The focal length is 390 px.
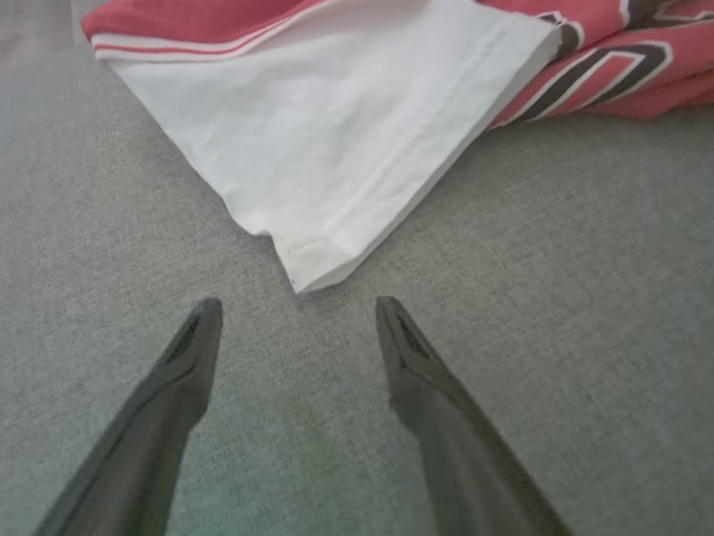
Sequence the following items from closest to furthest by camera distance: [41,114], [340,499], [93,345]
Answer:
[340,499] → [93,345] → [41,114]

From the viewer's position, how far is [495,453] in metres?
0.07

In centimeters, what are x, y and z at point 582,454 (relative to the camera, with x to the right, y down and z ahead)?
(5.8, 4.8, 10.5)

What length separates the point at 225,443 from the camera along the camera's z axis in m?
0.10

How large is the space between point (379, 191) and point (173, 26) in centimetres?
10.9

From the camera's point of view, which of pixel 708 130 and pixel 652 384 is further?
pixel 708 130

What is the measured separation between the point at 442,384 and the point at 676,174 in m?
0.13

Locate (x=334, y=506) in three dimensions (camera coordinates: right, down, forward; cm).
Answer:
(-0.6, 6.1, 9.7)

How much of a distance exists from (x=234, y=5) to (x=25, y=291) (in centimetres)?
14.4

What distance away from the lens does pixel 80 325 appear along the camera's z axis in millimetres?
123

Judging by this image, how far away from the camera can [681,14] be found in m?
0.15

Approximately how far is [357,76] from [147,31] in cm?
8.6

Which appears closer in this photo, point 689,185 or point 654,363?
point 654,363

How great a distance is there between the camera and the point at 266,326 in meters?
0.12

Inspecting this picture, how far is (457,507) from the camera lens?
0.07 m

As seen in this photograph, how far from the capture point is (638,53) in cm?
14.2

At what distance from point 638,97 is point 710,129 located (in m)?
0.03

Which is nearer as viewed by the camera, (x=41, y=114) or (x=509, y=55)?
(x=509, y=55)

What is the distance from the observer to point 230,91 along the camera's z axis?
5.73 inches

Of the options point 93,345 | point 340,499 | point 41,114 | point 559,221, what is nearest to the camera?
point 340,499

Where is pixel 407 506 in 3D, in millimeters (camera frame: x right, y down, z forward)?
(13, 60, 98)

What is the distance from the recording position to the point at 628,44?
0.473 feet

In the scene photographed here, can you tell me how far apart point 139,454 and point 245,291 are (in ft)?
0.25
